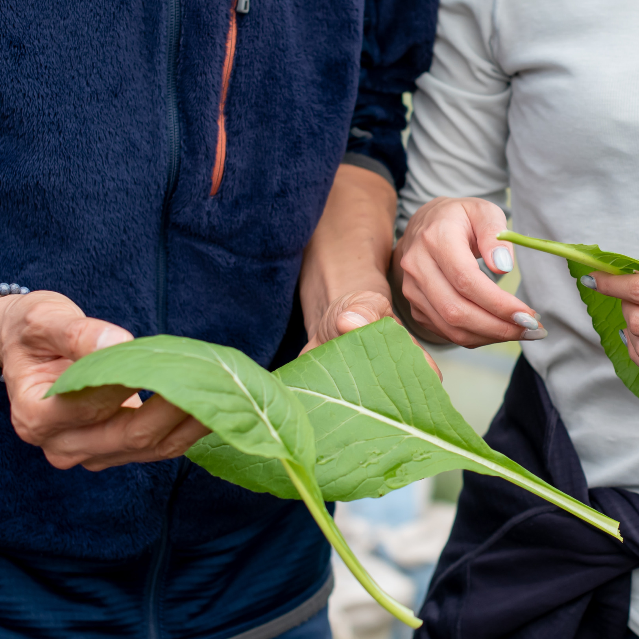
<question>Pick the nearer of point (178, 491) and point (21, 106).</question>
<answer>point (21, 106)</answer>
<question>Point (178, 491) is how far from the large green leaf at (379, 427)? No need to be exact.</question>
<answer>244mm</answer>
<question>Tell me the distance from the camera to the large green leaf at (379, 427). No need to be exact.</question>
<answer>696mm</answer>
